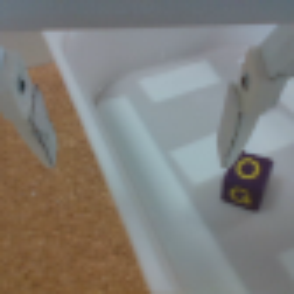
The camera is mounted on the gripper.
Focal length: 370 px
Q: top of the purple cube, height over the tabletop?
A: It reaches 3.7 cm.
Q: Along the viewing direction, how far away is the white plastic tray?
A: 43.7 cm, roughly.
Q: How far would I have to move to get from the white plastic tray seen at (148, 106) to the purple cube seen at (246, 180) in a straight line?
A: Roughly 16.5 cm.
